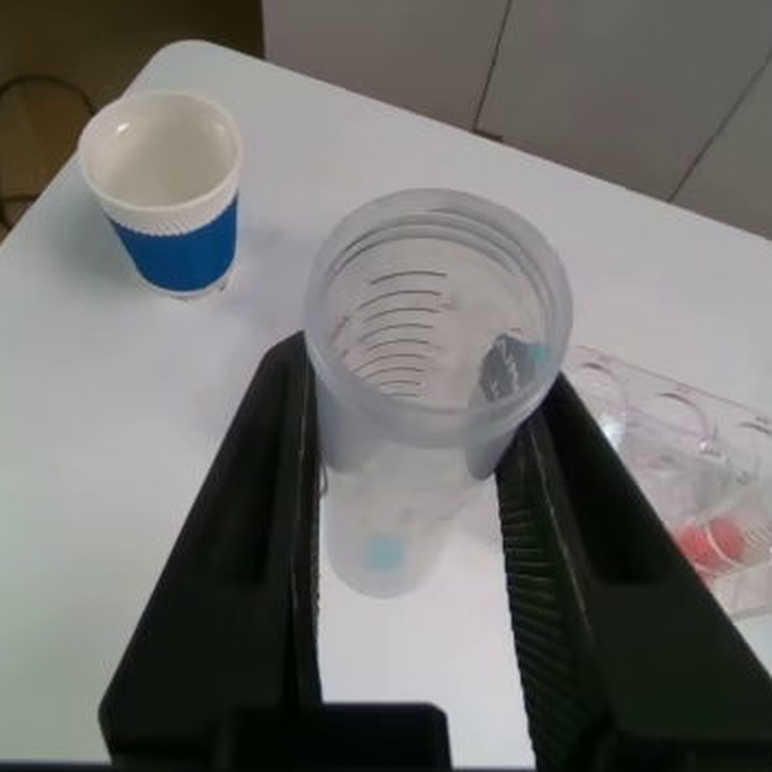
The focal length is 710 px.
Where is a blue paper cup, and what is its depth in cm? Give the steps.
Location: (158, 145)
Endpoints: (160, 92), (160, 289)
Span in the image = 289 - 92 = 197 px
True span ≈ 10.1 cm
Depth = focal length × true span / span in the image = 710 × 10.1 / 197 = 36.4 cm
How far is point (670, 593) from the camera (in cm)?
7.6
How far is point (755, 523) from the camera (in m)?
0.271
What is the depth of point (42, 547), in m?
0.346
